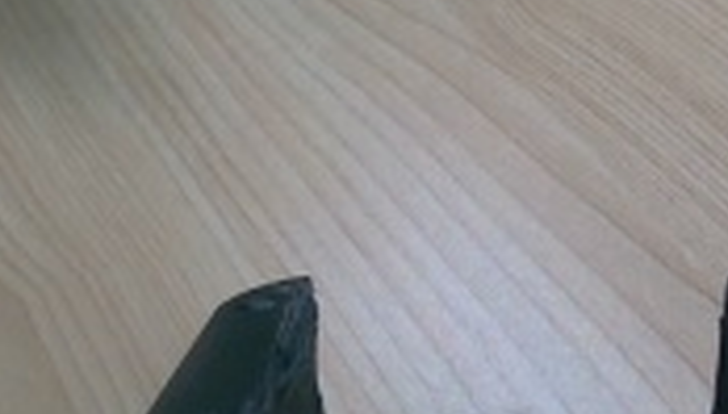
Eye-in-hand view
How far off is the surface at x=253, y=94 from whoever took this picture? I need it in cm.

22.4 centimetres

What is the true 3D distance from the surface at x=60, y=299 to the surface at x=253, y=94? I need it in cm.

6.6 centimetres

the depth at the surface at x=361, y=336? I need it in cm.

17.9 centimetres

